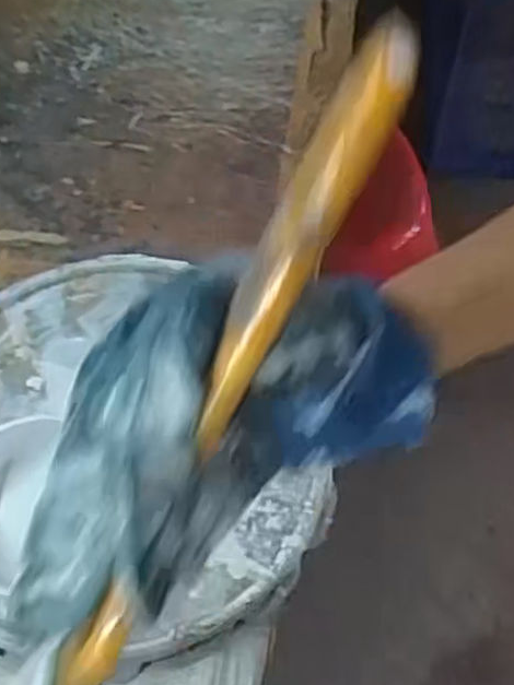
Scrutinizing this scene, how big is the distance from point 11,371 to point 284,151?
30.1cm

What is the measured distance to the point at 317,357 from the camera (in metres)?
0.216

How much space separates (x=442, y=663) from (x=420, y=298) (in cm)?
109.8

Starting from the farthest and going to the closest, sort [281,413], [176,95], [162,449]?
[176,95], [281,413], [162,449]

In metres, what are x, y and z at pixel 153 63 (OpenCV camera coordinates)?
(-0.099, -0.265, 0.776)

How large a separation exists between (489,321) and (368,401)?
0.263ft

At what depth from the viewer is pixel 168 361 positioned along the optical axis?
171mm

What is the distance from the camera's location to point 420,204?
1.062 m

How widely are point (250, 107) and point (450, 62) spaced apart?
2.877 ft

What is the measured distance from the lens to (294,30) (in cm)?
79.7

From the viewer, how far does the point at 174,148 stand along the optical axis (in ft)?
2.360

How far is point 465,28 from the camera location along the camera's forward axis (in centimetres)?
143.1

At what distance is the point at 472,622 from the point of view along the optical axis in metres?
1.238

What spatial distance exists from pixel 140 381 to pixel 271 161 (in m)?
0.562

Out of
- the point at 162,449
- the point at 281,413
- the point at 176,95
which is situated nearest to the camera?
the point at 162,449

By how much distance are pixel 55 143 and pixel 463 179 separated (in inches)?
45.65

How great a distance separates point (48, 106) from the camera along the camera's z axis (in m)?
0.749

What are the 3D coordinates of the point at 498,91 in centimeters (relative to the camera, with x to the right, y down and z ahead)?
(44.2, -46.4, 154.6)

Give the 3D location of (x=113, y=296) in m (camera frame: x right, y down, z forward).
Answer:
(-0.109, -0.035, 0.619)

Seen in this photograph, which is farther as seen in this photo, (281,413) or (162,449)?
(281,413)

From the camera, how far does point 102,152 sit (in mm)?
716
